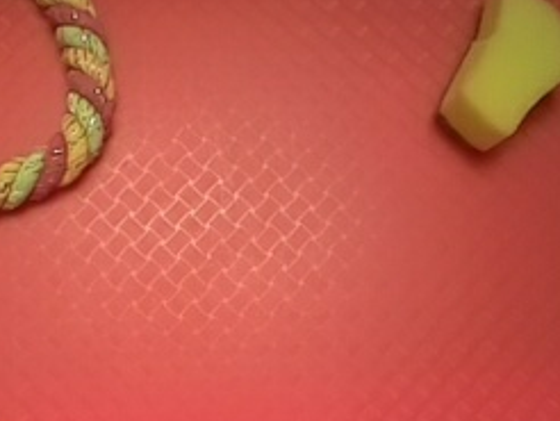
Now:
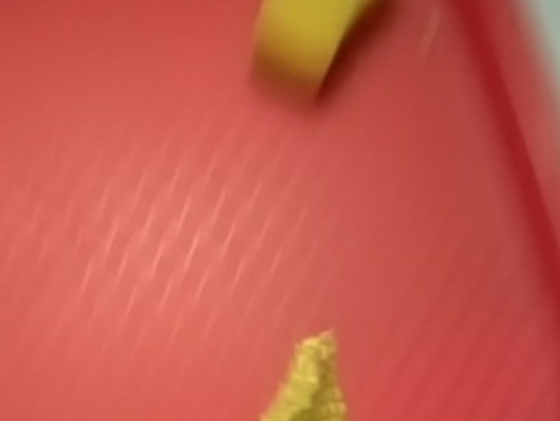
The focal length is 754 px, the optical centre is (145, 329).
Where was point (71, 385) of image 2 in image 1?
[238, 341]
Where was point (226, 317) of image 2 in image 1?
[373, 314]
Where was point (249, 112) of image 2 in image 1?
[423, 156]
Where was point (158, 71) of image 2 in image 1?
[357, 104]
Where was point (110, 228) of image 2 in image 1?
[294, 221]
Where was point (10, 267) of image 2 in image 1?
[206, 233]
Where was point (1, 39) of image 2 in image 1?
[233, 44]
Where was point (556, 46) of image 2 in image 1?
out of view
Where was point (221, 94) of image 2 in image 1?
[404, 136]
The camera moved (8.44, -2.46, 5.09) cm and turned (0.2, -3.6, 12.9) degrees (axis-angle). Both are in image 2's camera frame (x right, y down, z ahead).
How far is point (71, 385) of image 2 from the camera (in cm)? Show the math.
In image 1: (238, 341)
Lens distortion: small
With the camera's turn undone = (238, 341) rotated by (-0.2, 3.6, -12.9) degrees = (287, 317)
Parallax in x = 287 - 71 = 216 px
Pixels from centre = 287 - 145 = 142 px
Depth = (focal length * move right - pixels from centre * move ahead) / parallax = (754 * 8.44 - 142 * 5.09) / 216 = (6363.76 - 722.78) / 216 = 5640.98 / 216 = 26.1 cm
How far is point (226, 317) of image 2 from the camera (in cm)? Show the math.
In image 1: (373, 314)
Lens distortion: small
With the camera's turn undone = (373, 314) rotated by (-0.2, 3.6, -12.9) degrees = (416, 259)
Parallax in x = 416 - 226 = 190 px
Pixels from centre = 416 - 145 = 271 px
Depth = (focal length * move right - pixels from centre * move ahead) / parallax = (754 * 8.44 - 271 * 5.09) / 190 = (6363.76 - 1379.39) / 190 = 4984.37 / 190 = 26.2 cm
